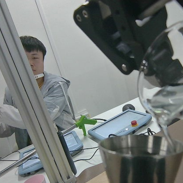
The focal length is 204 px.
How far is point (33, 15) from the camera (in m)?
2.202
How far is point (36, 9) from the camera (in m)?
2.206
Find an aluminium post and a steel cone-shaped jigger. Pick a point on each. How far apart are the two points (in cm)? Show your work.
Aluminium post: at (24, 100), depth ≈ 48.1 cm
Steel cone-shaped jigger: at (142, 175), depth ≈ 10.6 cm
Gap across the image ≈ 24.4 cm
Depth gap = 48.1 - 10.6 = 37.5 cm
Straight-line distance = √(gap across the image² + depth gap²) = √(24.4² + 37.5²) = 44.7 cm
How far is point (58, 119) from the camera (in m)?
1.251
